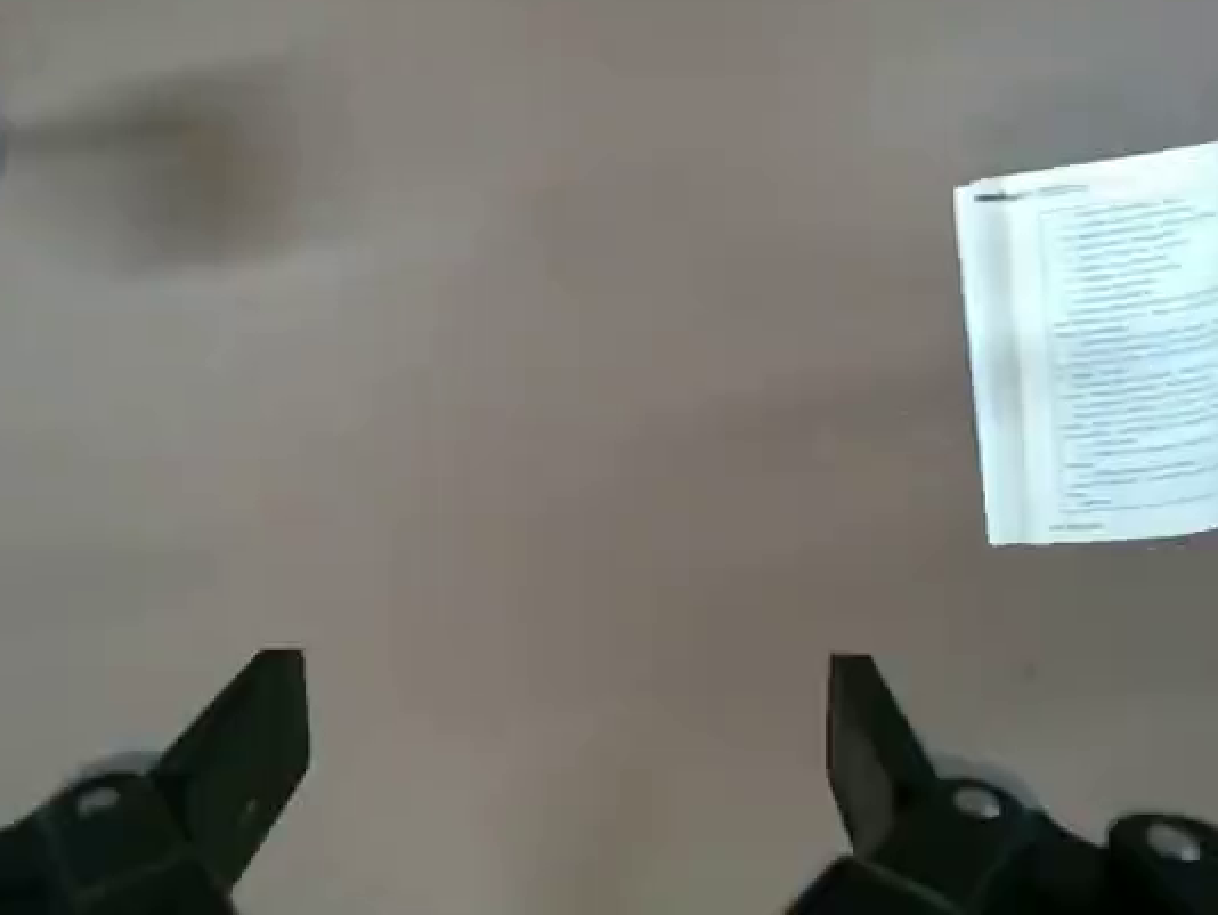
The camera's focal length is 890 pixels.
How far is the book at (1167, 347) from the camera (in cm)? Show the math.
True size ≈ 23.7 cm
Endpoints: (1147, 152), (1187, 532)
Size in pixels = √((1187 - 1147)² + (532 - 152)²) = 382 px
Distance = focal length · true size / size in pixels = 890 · 23.7 / 382 = 55.2 cm
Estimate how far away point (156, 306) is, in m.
0.561
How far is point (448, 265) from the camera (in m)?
0.558
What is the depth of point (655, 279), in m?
0.561
